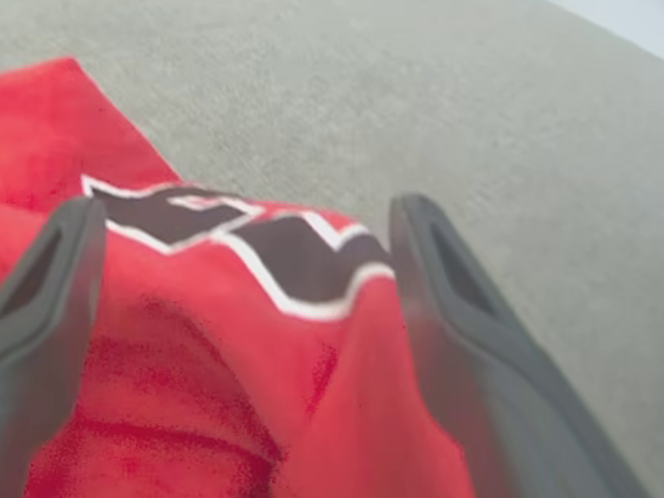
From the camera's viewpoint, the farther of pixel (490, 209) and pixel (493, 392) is pixel (490, 209).
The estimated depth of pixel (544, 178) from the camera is 0.36 m.
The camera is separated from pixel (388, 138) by 0.35 m.
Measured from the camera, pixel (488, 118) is 0.39 m away.
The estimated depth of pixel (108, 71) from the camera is 0.34 m.
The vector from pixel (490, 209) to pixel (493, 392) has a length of 0.26 m.
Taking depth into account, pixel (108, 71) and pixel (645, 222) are 0.27 m apart.
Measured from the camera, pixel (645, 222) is 0.36 m away.
